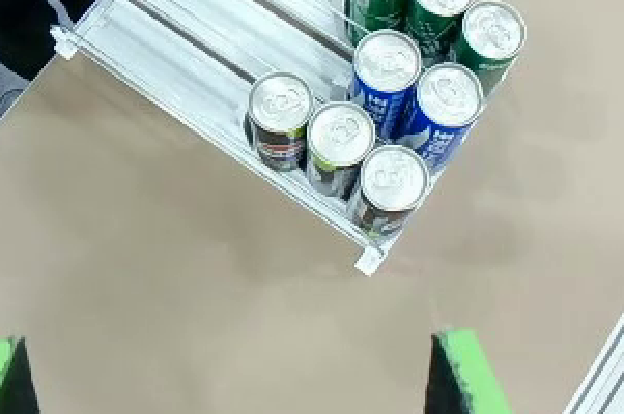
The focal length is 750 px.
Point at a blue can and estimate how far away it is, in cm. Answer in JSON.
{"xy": [384, 54], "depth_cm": 55.7}
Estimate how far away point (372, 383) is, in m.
0.613
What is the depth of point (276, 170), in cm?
66.7
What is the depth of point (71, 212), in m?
0.685
